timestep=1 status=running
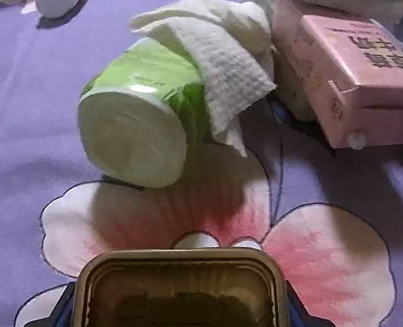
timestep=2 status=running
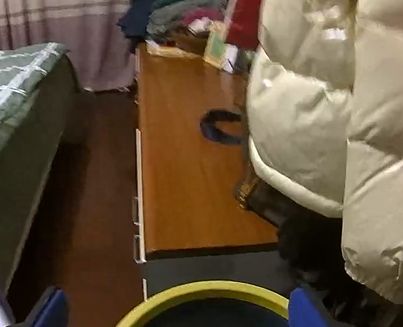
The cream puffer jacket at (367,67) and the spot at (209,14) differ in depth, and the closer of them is the cream puffer jacket at (367,67).
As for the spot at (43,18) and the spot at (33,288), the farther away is the spot at (43,18).
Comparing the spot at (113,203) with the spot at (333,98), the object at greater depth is the spot at (113,203).
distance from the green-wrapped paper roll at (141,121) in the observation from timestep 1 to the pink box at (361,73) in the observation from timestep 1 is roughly 9.4 cm
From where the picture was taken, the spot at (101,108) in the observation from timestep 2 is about 250.1 cm away.
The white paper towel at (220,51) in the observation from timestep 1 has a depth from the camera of 15.5 cm.
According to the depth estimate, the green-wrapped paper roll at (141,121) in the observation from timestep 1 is 12.8 cm from the camera.
